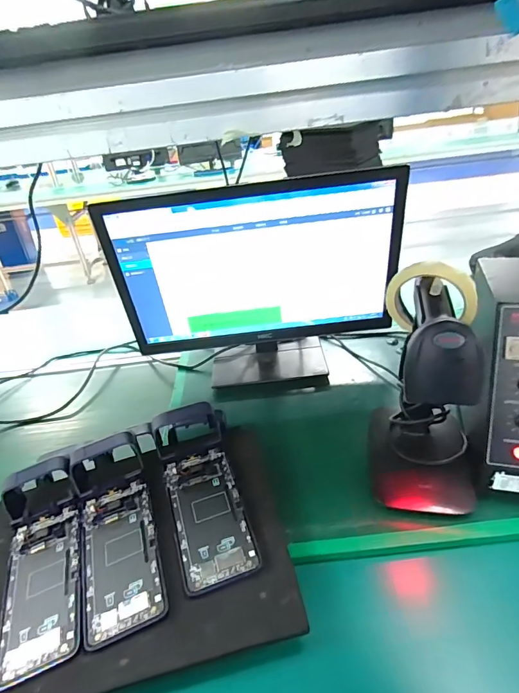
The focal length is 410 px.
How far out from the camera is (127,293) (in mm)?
654

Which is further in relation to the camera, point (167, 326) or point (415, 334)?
point (167, 326)

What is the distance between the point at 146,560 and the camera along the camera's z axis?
0.426 m

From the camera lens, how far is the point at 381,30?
0.284 meters

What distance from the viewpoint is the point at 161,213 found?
58.3 cm

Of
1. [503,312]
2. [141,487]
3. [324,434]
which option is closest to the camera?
[503,312]

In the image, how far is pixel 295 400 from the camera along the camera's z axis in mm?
692

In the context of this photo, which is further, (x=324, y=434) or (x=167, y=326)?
(x=167, y=326)

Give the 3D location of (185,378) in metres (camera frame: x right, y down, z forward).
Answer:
(-0.137, 0.060, 0.763)

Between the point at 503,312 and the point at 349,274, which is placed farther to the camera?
the point at 349,274

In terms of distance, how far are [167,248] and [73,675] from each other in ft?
1.660

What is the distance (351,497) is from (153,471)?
247 millimetres

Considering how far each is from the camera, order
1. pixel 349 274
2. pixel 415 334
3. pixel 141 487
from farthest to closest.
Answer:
pixel 349 274
pixel 141 487
pixel 415 334

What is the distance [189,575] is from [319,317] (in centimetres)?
43.6

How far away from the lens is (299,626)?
381mm

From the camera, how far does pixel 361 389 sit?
27.23 inches

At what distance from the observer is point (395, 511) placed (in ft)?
1.631

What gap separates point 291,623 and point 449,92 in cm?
45.8

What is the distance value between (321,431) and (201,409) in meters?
0.178

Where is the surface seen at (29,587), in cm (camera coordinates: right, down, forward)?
(-23.8, 24.9, 42.8)

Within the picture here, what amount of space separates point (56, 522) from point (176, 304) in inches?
13.82

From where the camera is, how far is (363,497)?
512 mm

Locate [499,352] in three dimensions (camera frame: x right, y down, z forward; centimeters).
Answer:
(26.0, 0.7, 44.8)
